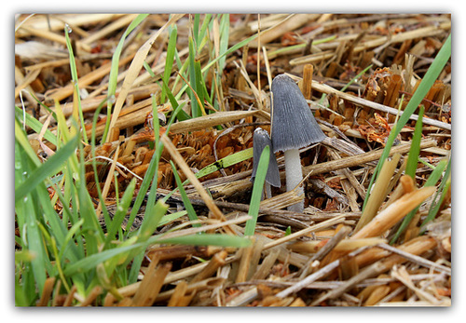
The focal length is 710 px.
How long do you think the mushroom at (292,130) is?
approximately 55 millimetres
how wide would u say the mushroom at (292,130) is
approximately 20 millimetres
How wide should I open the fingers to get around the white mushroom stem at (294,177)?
approximately 7 millimetres
